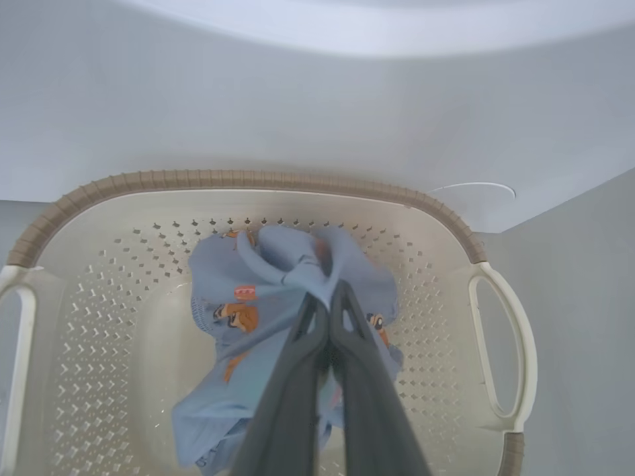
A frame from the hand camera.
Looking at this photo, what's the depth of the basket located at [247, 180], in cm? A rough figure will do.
22 cm
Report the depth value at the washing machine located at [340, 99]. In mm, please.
165 mm
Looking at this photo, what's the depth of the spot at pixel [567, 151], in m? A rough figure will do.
0.22 m
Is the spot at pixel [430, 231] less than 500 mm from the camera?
Yes
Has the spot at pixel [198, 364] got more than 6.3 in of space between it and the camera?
Yes
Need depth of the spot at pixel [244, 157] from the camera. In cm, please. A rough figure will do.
21 cm
